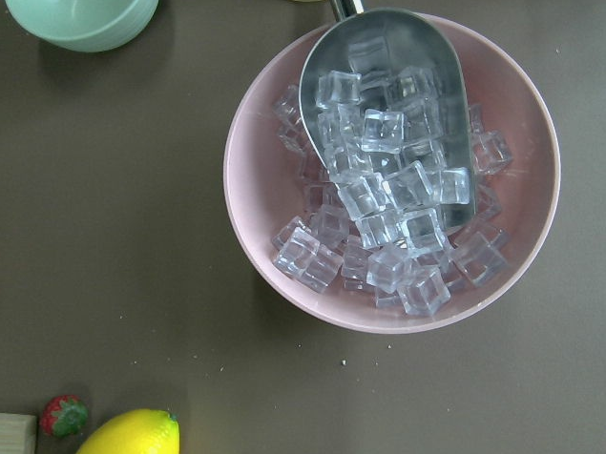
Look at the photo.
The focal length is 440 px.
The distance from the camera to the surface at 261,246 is 29.1 cm.
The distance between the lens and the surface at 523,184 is 28.7 cm.
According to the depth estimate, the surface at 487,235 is 28.0 cm from the camera.
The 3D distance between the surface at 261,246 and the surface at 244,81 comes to 17.6 cm.
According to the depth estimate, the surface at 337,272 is 29.9 cm from the camera.
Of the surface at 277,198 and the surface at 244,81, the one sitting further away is the surface at 244,81.
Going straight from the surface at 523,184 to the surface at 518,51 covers 14.6 cm.
